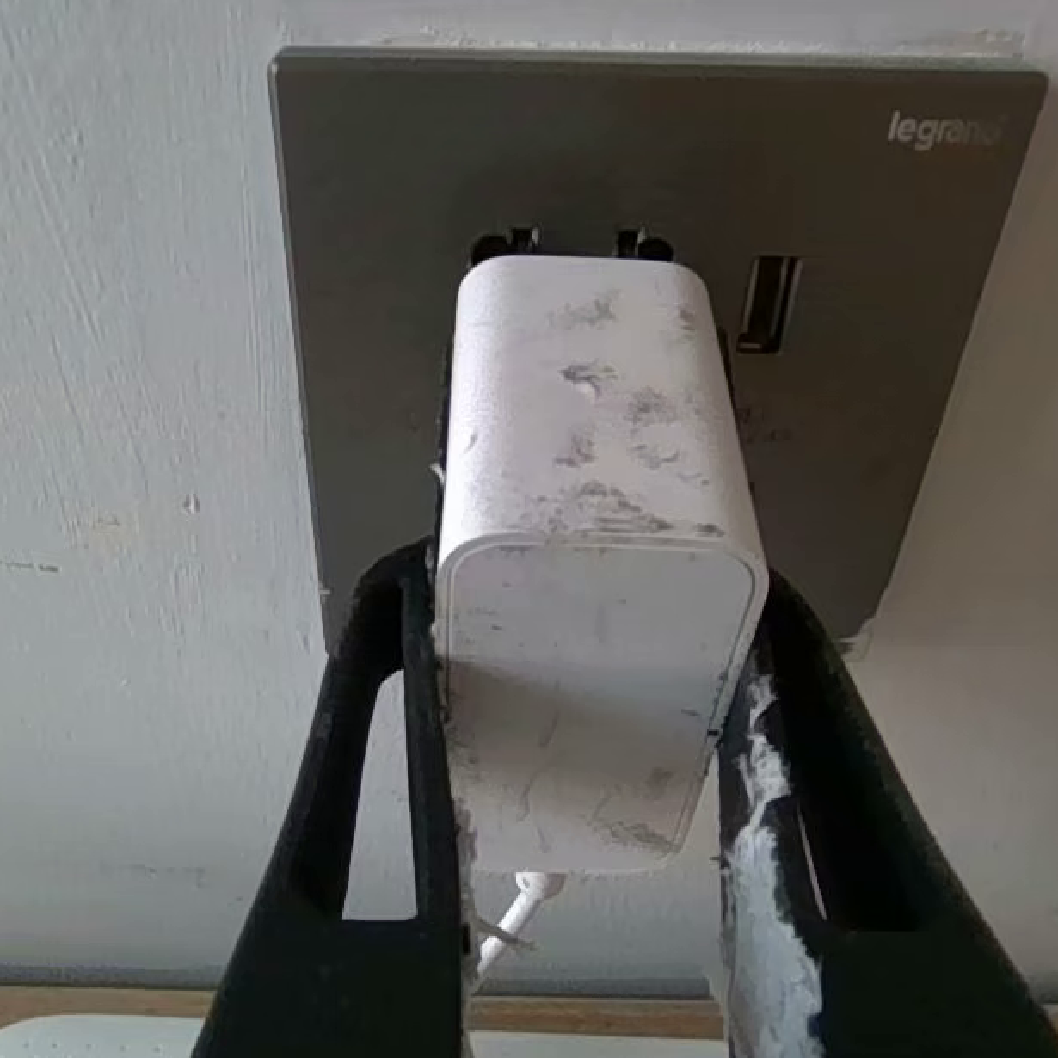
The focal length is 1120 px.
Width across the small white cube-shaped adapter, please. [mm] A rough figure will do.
About 30 millimetres, judging by the image.
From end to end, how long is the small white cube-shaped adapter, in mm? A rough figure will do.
About 73 millimetres, I think.
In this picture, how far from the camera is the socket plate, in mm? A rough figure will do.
It's about 141 millimetres away.
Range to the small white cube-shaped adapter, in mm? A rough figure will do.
It's roughly 104 millimetres from the lens.
